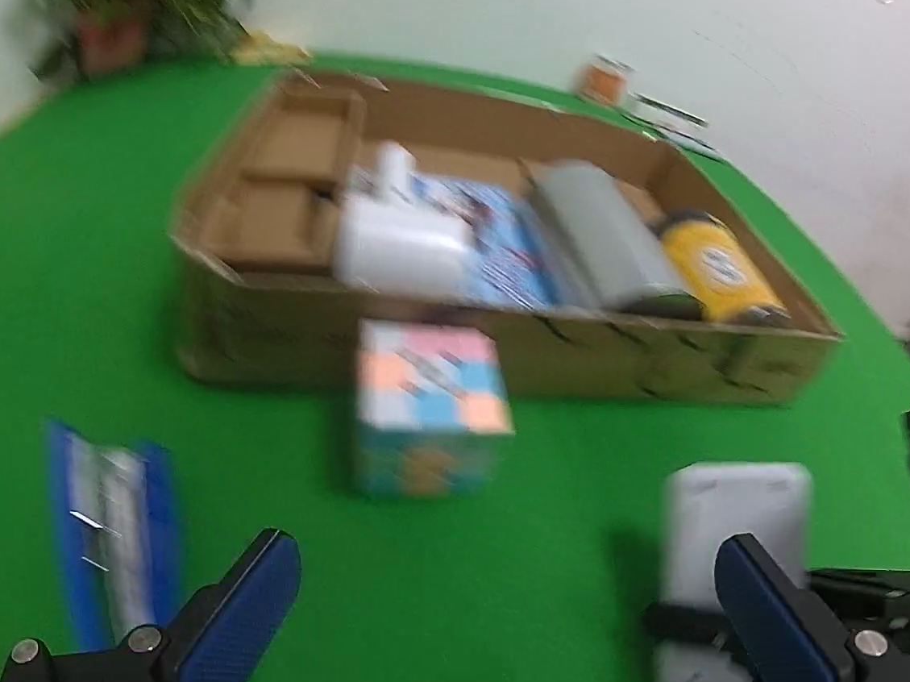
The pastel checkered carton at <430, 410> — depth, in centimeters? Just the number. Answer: 20
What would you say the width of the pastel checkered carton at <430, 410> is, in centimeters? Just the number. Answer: 6
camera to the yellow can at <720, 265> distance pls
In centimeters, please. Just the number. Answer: 30
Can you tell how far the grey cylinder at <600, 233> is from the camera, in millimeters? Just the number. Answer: 288
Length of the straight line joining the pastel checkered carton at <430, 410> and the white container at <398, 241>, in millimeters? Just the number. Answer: 80
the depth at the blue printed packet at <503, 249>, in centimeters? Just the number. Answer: 32
